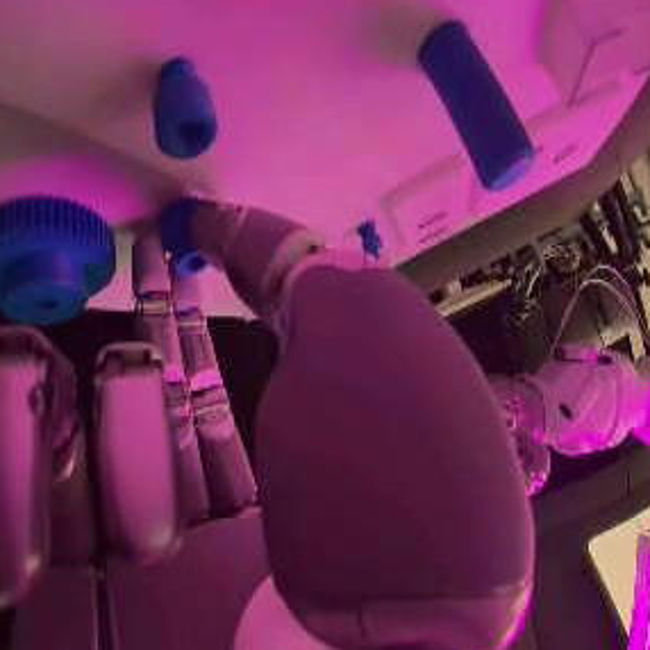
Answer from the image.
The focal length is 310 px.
| distance from camera to the blue knurled disc | 0.069m |
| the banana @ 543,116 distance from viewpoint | not found |
| small blue peg (x, y) | 185,226 |
